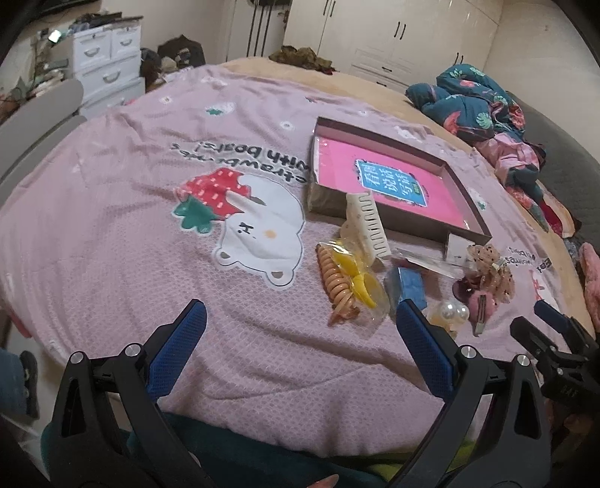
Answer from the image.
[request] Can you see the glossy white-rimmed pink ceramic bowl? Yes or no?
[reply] No.
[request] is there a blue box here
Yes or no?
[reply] Yes.
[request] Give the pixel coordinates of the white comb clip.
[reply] (366,225)
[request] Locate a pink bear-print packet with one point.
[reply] Can't see any pink bear-print packet.
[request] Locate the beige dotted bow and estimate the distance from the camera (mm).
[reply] (491,270), 220 millimeters
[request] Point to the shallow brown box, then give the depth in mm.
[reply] (398,218), 262 millimeters
